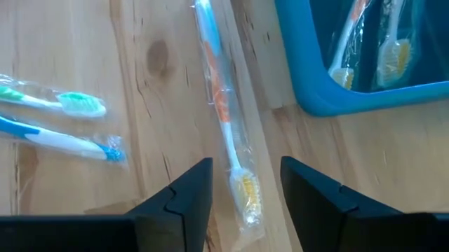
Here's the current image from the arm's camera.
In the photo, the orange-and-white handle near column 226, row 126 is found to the left of the gripper.
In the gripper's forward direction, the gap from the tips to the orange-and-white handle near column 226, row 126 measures 2 inches.
